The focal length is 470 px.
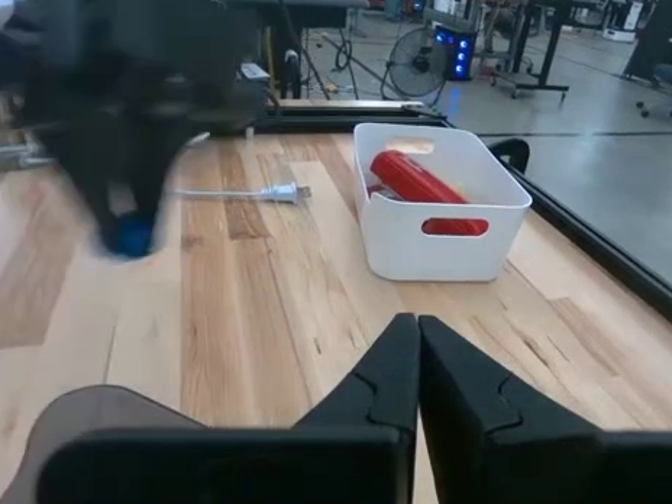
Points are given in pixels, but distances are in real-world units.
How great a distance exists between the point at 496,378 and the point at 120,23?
8.96 inches

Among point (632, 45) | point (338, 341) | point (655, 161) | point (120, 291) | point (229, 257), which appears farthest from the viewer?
point (632, 45)

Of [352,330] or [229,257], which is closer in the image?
[352,330]

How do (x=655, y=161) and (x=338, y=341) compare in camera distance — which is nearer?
(x=338, y=341)

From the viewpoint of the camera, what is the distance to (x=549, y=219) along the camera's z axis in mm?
537

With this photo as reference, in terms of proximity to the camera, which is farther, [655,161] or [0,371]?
[655,161]

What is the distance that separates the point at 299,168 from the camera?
0.61m

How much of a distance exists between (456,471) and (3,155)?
0.62m

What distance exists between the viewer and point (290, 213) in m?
0.51

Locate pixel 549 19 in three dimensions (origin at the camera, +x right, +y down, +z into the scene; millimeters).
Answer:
(2234, -2433, 4787)

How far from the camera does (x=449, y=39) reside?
14.919 ft

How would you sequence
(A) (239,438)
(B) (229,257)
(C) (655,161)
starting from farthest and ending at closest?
1. (C) (655,161)
2. (B) (229,257)
3. (A) (239,438)

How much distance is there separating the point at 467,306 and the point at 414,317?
12.28 inches

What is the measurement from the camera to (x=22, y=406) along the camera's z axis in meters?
0.29

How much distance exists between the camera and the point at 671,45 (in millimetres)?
4523

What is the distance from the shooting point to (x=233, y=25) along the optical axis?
0.738 feet

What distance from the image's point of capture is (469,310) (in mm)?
391

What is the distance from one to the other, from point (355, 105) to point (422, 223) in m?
0.50

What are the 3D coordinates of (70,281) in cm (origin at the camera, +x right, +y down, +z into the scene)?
(-20.9, 2.4, 39.1)

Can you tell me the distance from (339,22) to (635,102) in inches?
196.69

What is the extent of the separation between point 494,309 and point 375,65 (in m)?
4.20

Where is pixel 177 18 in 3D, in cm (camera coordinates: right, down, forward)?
(-6.8, -10.1, 21.0)

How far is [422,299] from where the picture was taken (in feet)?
1.32
